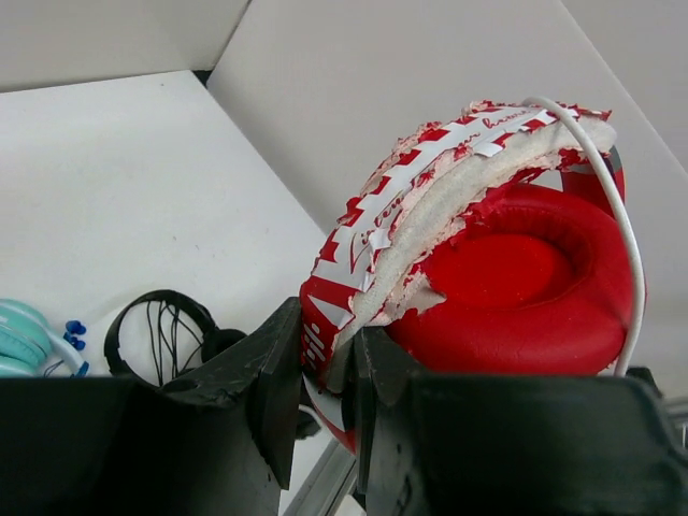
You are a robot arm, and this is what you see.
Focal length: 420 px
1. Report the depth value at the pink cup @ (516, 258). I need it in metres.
not in frame
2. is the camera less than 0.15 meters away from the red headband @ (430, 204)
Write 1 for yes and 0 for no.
1
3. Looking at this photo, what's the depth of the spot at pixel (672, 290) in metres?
0.660 meters
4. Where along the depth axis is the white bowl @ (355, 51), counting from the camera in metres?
not in view
